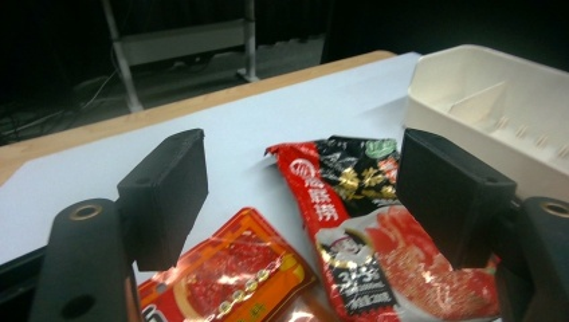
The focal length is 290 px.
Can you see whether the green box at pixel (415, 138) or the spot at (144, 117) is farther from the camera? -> not visible
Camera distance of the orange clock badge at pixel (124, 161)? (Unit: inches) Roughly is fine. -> orange clock badge not visible
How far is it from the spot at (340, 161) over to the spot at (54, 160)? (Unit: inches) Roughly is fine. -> 12
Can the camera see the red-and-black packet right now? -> yes
